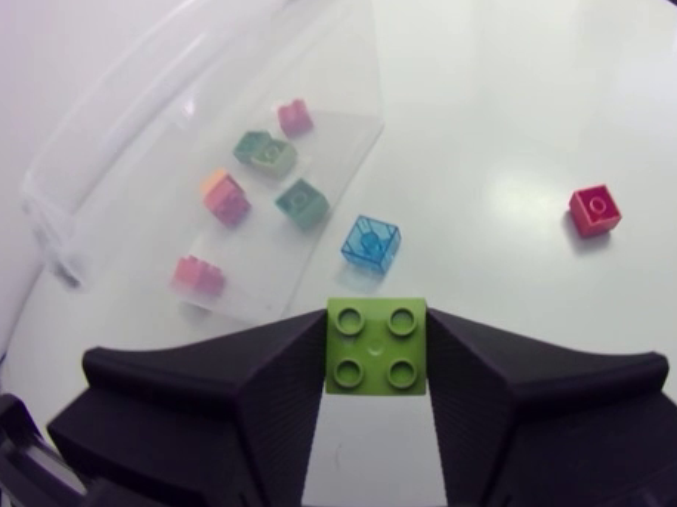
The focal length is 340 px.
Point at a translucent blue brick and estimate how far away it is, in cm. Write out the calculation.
Location: (370, 241)
Edge pixels: (347, 235), (393, 258)
Span in pixels = √((393 - 347)² + (258 - 235)²) = 51 px
True span ≈ 3.8 cm
Distance from the camera = focal length × true span / span in pixels = 340 × 3.8 / 51 = 25.3 cm
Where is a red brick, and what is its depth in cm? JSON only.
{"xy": [594, 210], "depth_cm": 21.2}
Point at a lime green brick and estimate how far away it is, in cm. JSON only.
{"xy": [377, 343], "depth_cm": 9.9}
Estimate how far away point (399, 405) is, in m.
0.196
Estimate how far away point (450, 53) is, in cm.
37.2
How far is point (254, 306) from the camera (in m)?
0.221
